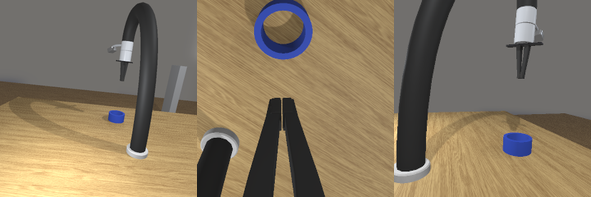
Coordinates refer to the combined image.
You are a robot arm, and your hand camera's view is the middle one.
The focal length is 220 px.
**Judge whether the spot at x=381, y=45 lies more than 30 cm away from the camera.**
Yes

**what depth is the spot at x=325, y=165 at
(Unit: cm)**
62.0

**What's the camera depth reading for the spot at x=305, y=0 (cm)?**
37.7

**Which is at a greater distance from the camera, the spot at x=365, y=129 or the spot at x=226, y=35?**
spot at x=365, y=129

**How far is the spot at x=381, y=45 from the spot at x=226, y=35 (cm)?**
30.4

